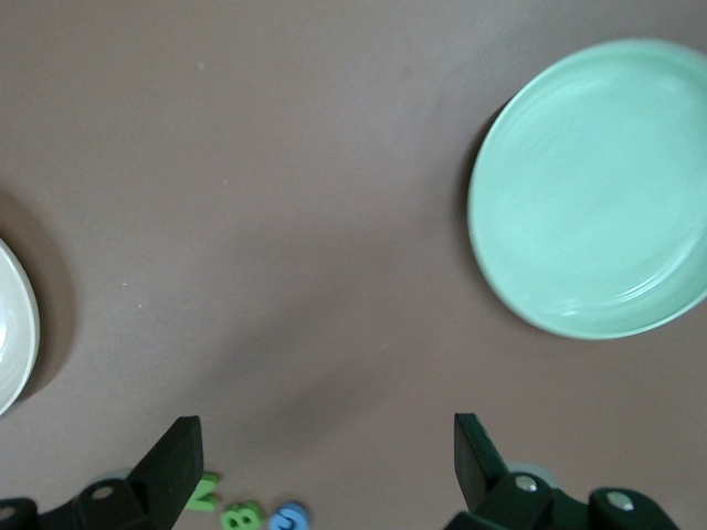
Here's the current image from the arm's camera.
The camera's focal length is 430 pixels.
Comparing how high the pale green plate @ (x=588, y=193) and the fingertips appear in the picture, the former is higher.
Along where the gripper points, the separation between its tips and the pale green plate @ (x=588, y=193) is 0.153 meters.
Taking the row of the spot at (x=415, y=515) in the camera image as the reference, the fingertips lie above it.
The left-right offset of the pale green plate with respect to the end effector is 0.180 meters to the right.
